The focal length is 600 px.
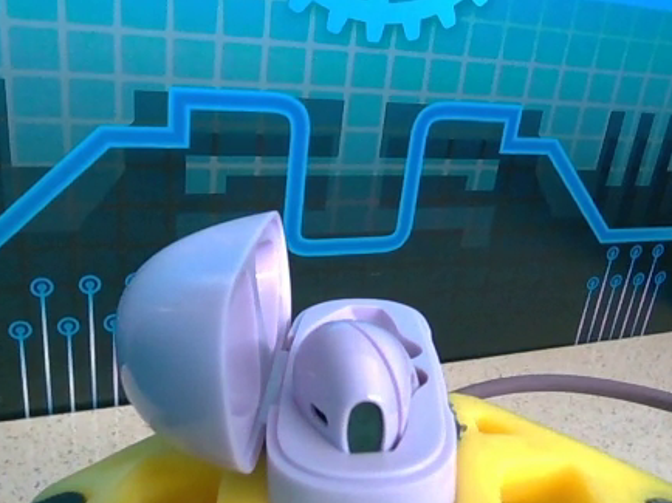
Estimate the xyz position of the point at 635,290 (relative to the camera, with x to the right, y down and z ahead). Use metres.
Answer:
(0.380, 0.049, 0.754)

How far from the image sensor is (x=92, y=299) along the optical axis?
52.5 centimetres

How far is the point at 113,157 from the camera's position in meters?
0.481

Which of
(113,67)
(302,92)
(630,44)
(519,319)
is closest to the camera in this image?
(113,67)

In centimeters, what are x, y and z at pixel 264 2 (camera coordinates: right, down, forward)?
(-5.7, -19.8, 46.7)

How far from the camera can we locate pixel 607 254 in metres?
0.711

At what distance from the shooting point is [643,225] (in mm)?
710

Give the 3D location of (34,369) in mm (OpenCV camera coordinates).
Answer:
(-260, 101, 534)

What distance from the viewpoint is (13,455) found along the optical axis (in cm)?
50.5

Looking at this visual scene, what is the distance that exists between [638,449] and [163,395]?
638 mm

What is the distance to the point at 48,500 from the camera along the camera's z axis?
0.068 metres

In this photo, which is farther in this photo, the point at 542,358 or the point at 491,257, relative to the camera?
the point at 542,358

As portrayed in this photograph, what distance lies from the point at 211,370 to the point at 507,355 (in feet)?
2.293

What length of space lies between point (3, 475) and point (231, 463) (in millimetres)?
510

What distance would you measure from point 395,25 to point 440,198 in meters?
0.177

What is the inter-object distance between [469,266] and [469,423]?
0.581 meters

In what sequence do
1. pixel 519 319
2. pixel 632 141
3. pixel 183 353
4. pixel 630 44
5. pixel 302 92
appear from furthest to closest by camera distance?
pixel 519 319, pixel 632 141, pixel 630 44, pixel 302 92, pixel 183 353

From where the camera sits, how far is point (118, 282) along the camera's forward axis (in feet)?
1.726

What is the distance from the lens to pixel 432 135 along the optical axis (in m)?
0.567

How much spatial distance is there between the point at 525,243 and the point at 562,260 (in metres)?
0.063

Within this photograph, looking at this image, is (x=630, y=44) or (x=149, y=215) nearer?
(x=149, y=215)

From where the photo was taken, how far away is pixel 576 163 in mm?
638

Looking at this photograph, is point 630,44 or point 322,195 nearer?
point 322,195
